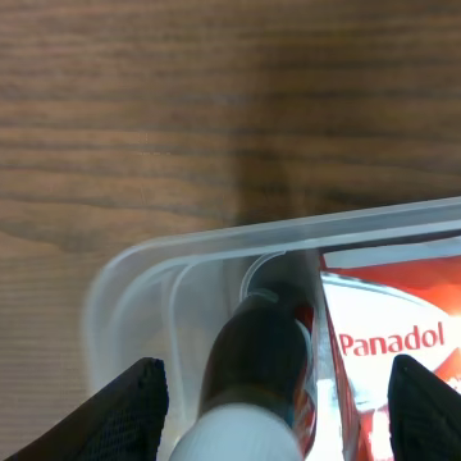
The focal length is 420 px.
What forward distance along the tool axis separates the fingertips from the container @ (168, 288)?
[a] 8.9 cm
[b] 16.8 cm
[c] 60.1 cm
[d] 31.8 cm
a
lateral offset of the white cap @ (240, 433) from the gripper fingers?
Left: 0.4 cm
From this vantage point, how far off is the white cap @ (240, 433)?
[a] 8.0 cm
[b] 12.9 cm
a
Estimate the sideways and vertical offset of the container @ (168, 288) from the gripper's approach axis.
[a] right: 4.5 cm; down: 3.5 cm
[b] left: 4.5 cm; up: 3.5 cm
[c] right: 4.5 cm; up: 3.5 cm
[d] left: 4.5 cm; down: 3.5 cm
d
